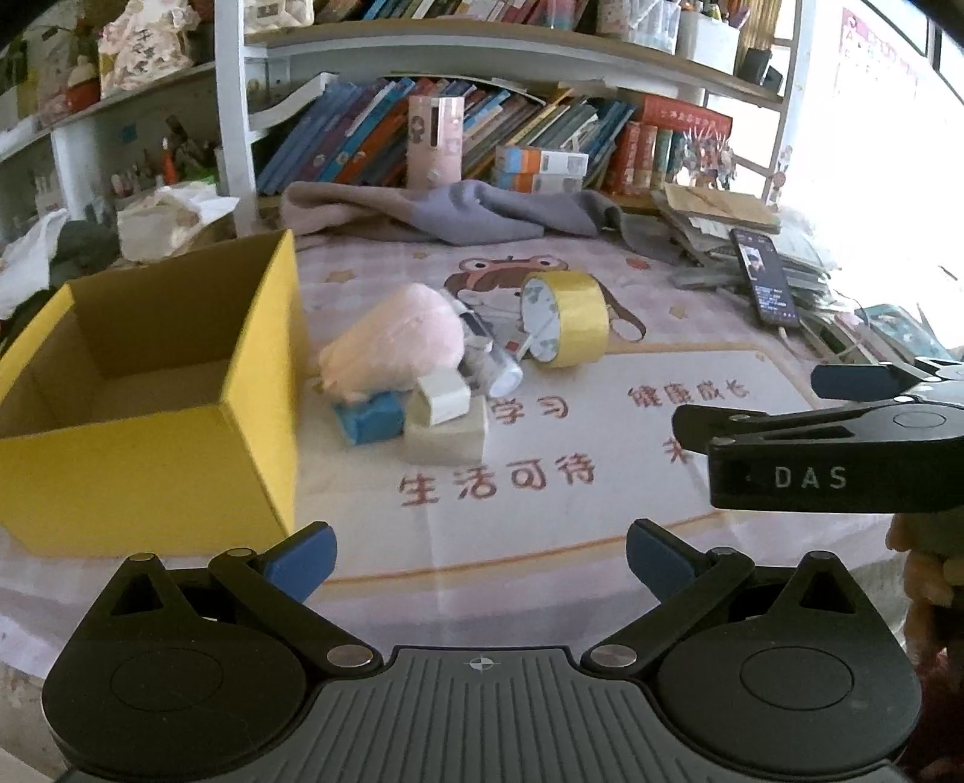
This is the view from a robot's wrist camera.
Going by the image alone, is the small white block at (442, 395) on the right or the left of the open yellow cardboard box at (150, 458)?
right
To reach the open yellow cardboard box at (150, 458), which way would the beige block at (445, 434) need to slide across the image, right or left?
left
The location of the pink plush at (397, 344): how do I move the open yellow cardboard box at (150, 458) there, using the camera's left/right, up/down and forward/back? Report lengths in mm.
right 99 millimeters; up 68 millimeters; forward 127 millimeters
